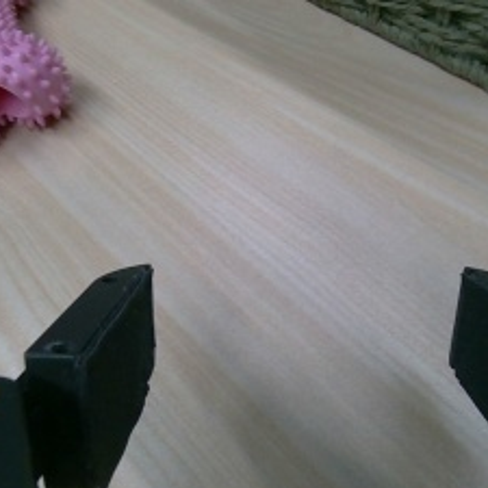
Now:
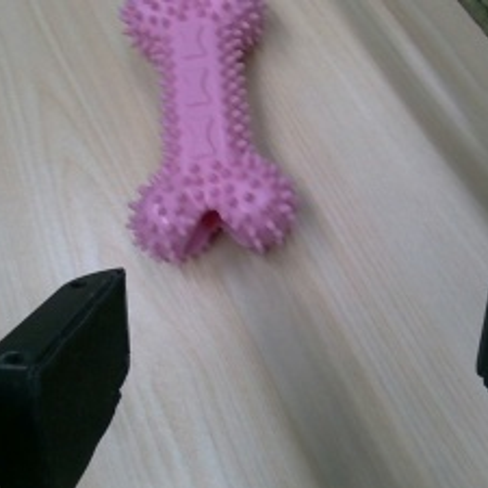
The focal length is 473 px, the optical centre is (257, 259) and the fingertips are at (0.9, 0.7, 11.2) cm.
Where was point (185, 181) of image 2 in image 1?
out of view
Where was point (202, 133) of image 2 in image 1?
out of view
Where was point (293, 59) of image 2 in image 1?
[64, 4]
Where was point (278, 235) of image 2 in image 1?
[56, 101]
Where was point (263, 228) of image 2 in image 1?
[39, 91]
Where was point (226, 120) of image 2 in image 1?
out of view
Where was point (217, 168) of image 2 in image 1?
out of view
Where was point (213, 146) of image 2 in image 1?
out of view
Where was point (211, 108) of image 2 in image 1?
out of view
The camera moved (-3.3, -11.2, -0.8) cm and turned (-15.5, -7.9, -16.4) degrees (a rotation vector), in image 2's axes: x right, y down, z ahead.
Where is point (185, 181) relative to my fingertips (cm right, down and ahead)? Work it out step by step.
In image 1: out of view, so can't triangulate
Depth by eye ≈ 15.7 cm
Right of the camera = (x - centre x) × depth / focal length = (185 - 257) × 15.7 / 473 = -2.4 cm
Down from the camera = (y - centre y) × depth / focal length = (181 - 259) × 15.7 / 473 = -2.6 cm
From the fingertips = (right, down, depth) - fingertips = (-2.4, -2.6, 15.7) - (0.9, 0.7, 11.2) = (-3.3, -3.3, 4.5) cm
Between the fingers? no
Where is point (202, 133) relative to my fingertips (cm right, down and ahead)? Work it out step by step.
In image 1: out of view, so can't triangulate
Depth by eye ≈ 16.2 cm
Right of the camera = (x - centre x) × depth / focal length = (202 - 257) × 16.2 / 473 = -1.9 cm
Down from the camera = (y - centre y) × depth / focal length = (133 - 259) × 16.2 / 473 = -4.3 cm
From the fingertips = (right, down, depth) - fingertips = (-1.9, -4.3, 16.2) - (0.9, 0.7, 11.2) = (-2.8, -5.0, 5.0) cm
Between the fingers? no
